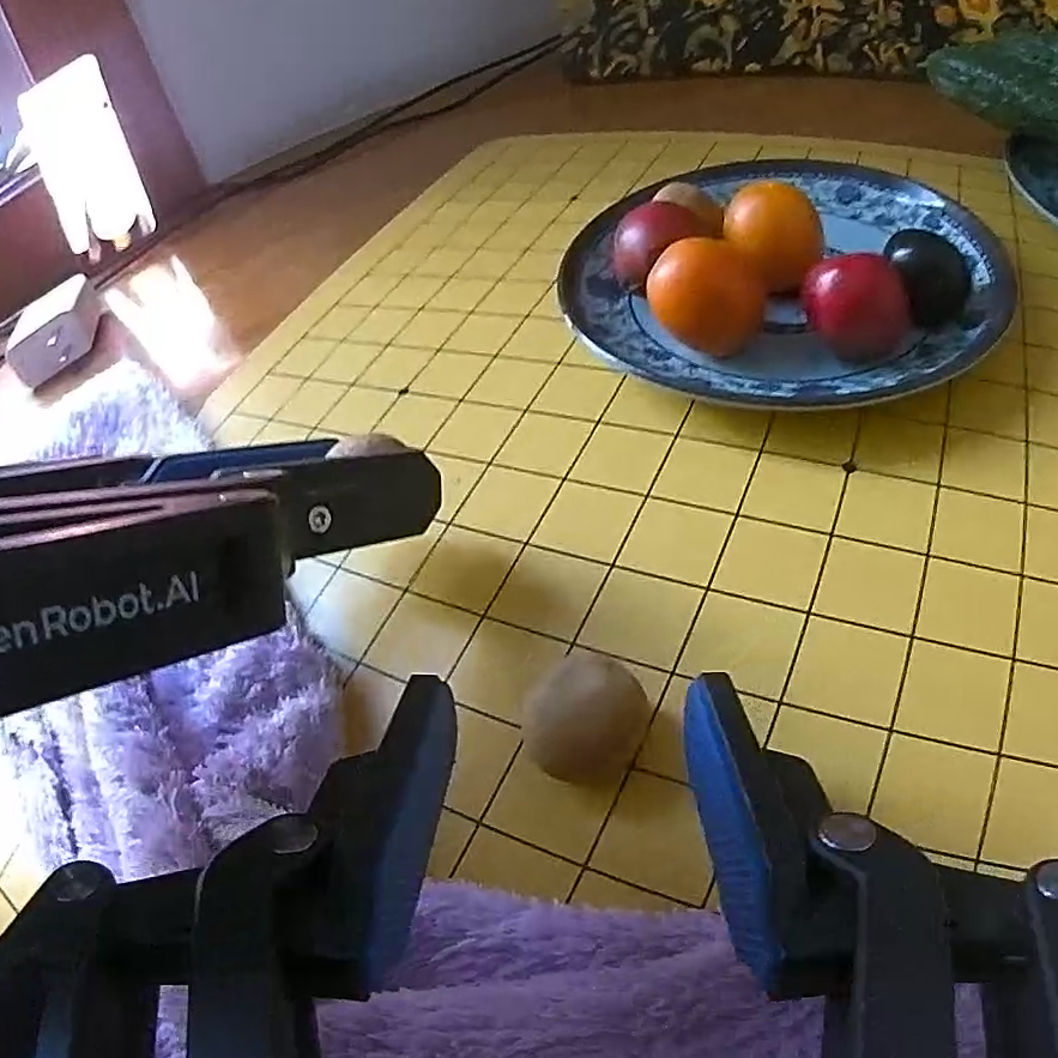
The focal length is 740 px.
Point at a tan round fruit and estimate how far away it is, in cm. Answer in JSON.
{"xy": [587, 713], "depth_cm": 12.7}
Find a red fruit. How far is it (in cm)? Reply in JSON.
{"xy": [854, 296], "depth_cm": 17.9}
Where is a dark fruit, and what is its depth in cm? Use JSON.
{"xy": [933, 270], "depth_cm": 18.5}
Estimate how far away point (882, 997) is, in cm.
4.9
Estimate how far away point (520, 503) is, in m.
0.192
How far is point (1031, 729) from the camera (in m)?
0.123
